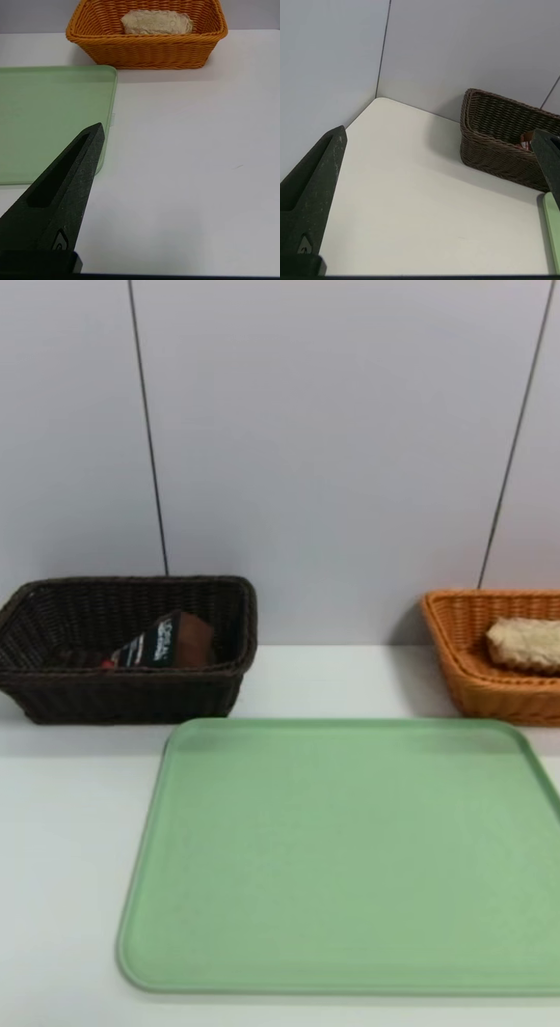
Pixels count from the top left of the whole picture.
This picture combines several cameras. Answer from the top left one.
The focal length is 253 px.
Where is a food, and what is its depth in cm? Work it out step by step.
Pixel: (157, 21)
Opposite edges: (120, 21), (193, 23)
Size in pixels = √((193 - 120)² + (23 - 21)²) = 73 px
Physical size ≈ 15.7 cm
Depth = focal length · physical size / size in pixels = 253 · 15.7 / 73 = 54.4 cm
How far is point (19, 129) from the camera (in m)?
0.413
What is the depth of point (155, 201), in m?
0.335
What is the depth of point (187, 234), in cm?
30.8
